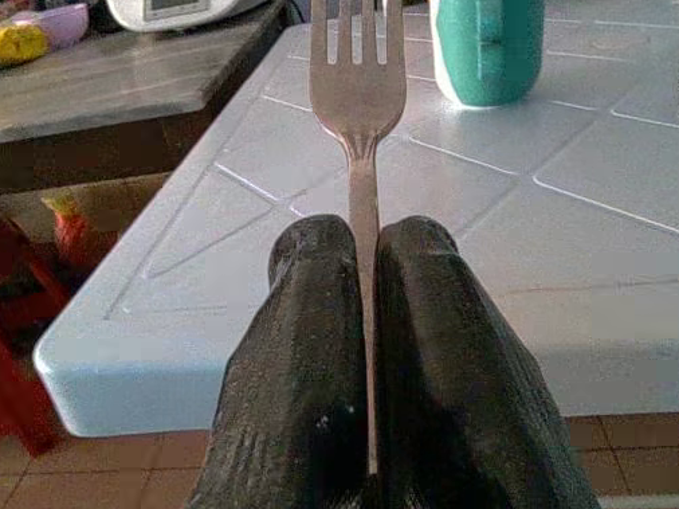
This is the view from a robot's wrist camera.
viewer distance to the steel fork @ (357, 70) ... 5 in
camera distance point (3, 267) minus point (192, 380) ... 32 in
point (549, 262) depth beyond point (334, 308) ... 6 in
nearer to lens (point (333, 305) / point (532, 100)) ... point (333, 305)
estimated 3D distance, point (532, 100) to the steel fork @ (357, 70) ... 11 in
